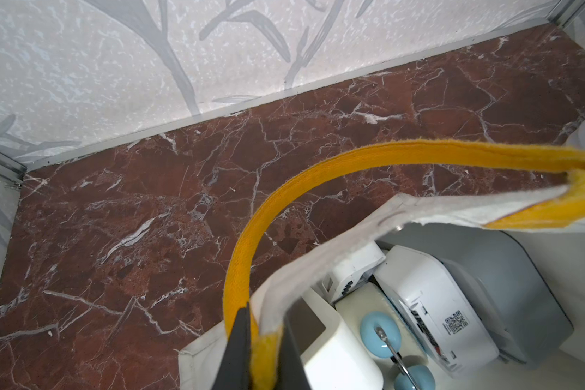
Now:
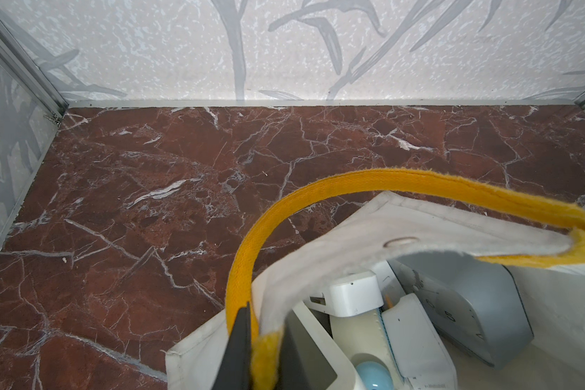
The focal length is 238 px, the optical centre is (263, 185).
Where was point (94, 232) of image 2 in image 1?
[73, 297]
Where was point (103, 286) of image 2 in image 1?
[92, 350]
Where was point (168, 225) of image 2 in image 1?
[144, 271]
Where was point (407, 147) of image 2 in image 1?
[375, 120]
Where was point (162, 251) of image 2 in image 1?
[143, 299]
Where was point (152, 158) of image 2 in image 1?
[117, 204]
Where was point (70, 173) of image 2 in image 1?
[39, 241]
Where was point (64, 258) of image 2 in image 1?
[50, 331]
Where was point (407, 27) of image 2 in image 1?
out of view
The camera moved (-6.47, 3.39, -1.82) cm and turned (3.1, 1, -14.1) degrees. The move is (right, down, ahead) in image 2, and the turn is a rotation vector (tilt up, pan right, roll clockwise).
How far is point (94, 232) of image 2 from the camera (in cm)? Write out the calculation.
In image 1: (73, 297)
Lens distortion: small, but non-square pixels can throw off triangulation
Estimated depth ~ 35.9 cm
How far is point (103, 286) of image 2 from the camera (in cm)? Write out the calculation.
In image 1: (92, 350)
Lens distortion: small, but non-square pixels can throw off triangulation
Estimated depth ~ 32.4 cm
